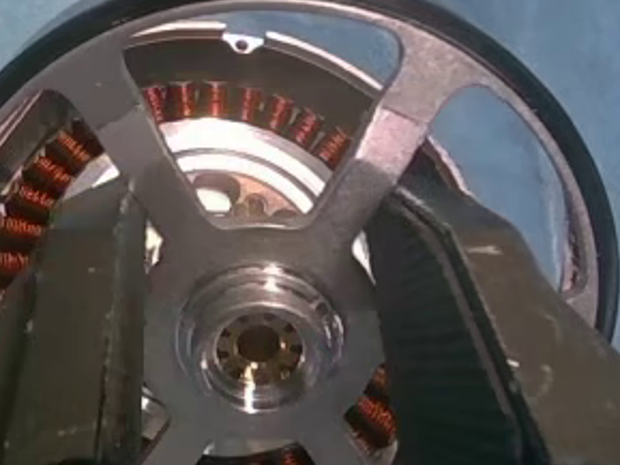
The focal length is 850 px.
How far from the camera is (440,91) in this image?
9.1cm

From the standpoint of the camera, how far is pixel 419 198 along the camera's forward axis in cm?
8.9

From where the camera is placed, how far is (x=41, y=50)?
8.7 cm

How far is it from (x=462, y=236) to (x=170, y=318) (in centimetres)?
3.5

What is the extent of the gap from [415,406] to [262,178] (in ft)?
0.126

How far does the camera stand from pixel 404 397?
0.085 meters

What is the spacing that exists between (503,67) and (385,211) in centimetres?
1.9

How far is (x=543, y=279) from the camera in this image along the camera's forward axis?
0.076 meters

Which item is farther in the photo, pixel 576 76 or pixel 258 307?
pixel 576 76

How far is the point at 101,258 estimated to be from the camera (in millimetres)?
75

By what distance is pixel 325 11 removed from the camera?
0.284 ft

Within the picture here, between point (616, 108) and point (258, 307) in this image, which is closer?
point (258, 307)

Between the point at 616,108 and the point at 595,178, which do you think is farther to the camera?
the point at 616,108

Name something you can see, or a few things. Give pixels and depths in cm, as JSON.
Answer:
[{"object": "spoked rotor", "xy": [273, 71], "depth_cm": 11.0}]

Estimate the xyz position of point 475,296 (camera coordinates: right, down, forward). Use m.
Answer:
(0.013, 0.005, 0.074)

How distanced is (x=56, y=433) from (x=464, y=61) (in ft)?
0.181

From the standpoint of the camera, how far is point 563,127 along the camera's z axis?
9.7cm

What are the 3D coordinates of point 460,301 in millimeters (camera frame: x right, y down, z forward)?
(12, 6, 75)
